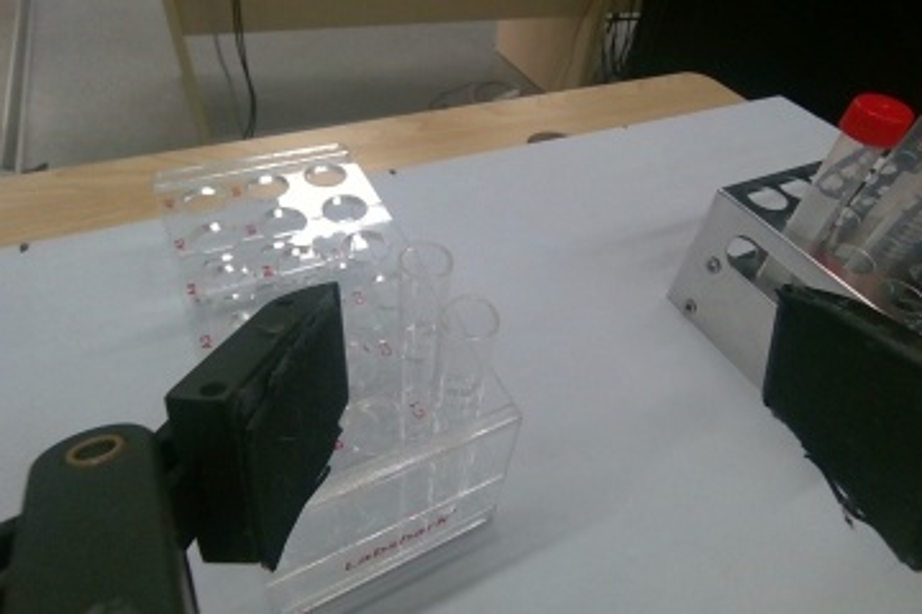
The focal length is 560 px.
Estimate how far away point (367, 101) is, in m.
1.86
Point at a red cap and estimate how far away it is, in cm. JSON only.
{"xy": [877, 118], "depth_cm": 19.8}
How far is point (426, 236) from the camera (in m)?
0.32
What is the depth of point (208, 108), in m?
1.66
